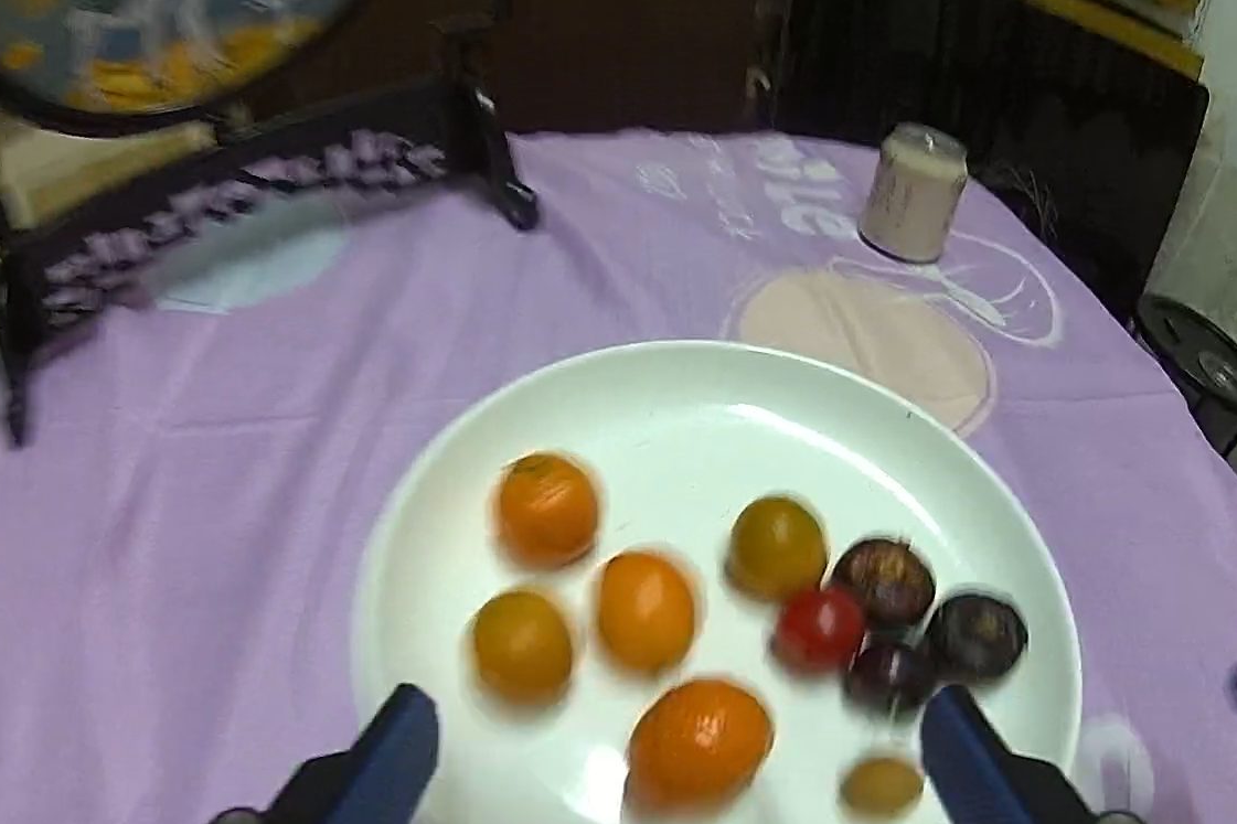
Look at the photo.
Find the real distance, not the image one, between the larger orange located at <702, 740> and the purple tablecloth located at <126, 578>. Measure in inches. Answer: approximately 9.9 inches
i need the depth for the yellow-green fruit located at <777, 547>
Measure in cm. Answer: approximately 23.3 centimeters
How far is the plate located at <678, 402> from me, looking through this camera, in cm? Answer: approximately 29.9 centimeters
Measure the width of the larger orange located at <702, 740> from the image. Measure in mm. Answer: approximately 38 millimeters
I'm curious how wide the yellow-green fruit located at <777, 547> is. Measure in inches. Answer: approximately 1.4 inches
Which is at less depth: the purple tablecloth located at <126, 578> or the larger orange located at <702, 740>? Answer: the larger orange
